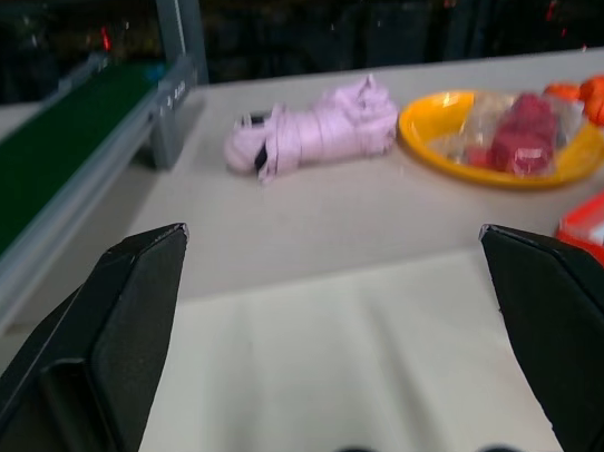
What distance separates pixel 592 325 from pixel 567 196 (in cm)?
35.5

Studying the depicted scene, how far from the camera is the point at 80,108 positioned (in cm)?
36.2

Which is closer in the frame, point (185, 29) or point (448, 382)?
point (448, 382)

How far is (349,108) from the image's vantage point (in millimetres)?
399

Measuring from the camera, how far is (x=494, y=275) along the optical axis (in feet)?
0.331

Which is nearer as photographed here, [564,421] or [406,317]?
[564,421]

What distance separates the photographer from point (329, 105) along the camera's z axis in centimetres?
40.4

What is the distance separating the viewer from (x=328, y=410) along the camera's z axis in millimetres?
217

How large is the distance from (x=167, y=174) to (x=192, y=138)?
70mm

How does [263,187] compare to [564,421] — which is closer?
[564,421]

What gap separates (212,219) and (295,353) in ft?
0.490

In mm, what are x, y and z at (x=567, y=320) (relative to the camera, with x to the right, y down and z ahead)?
(44, 16, 73)

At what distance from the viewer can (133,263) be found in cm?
7.4

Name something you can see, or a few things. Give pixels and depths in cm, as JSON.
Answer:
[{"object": "yellow plate", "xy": [486, 176], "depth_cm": 37.0}]

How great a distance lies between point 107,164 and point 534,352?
0.285m

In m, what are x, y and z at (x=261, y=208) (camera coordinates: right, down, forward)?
(-0.034, -0.015, 0.366)

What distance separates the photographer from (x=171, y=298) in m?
0.092

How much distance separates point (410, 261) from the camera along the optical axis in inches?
12.03
